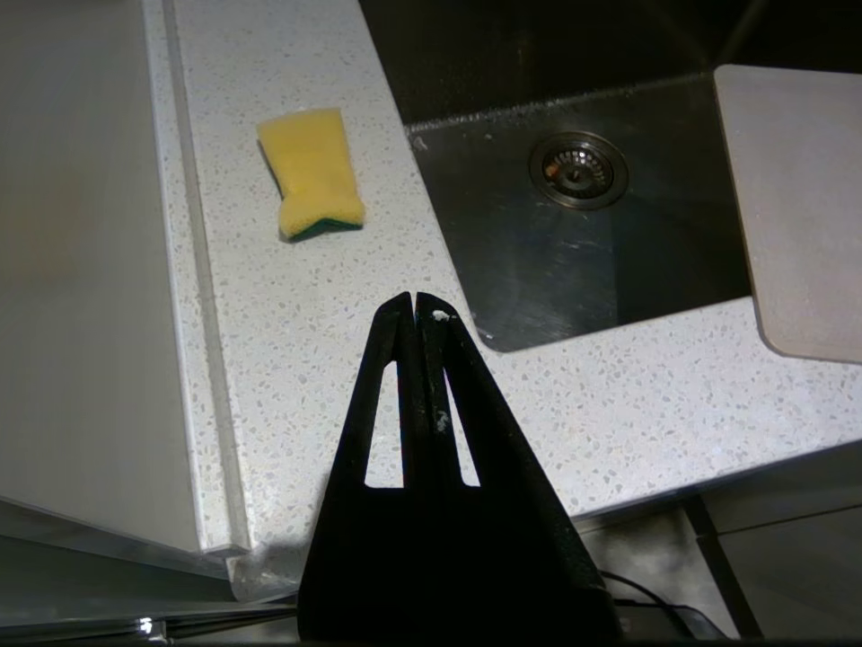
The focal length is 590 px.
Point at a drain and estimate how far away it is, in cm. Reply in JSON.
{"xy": [576, 160], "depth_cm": 70.4}
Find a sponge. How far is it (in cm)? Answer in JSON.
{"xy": [301, 137], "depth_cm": 39.9}
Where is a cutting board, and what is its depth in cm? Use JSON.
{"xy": [831, 133], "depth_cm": 42.8}
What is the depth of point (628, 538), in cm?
111.0
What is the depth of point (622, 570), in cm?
108.1
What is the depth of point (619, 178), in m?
0.69
